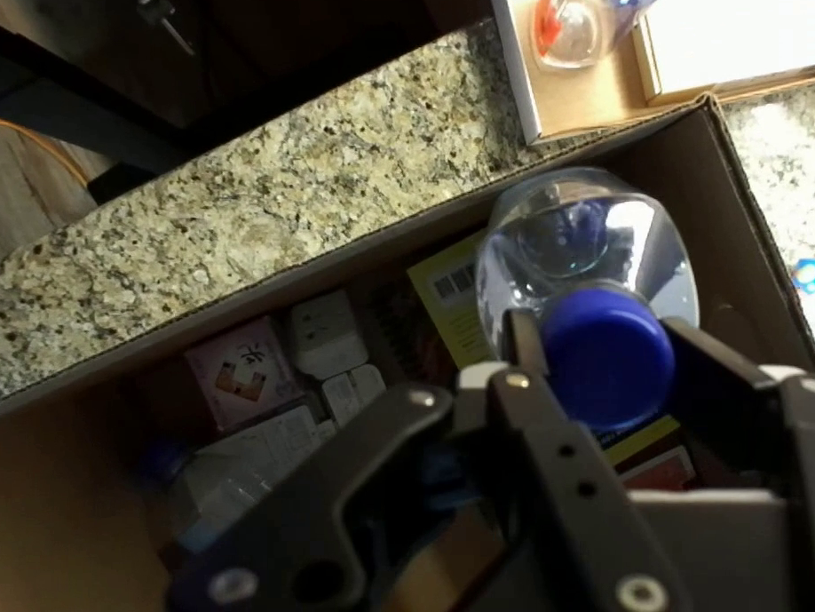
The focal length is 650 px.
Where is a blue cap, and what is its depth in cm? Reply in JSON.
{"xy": [608, 351], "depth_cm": 15.2}
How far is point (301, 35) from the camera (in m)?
1.341
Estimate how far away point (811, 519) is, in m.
0.082
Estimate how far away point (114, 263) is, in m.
0.499
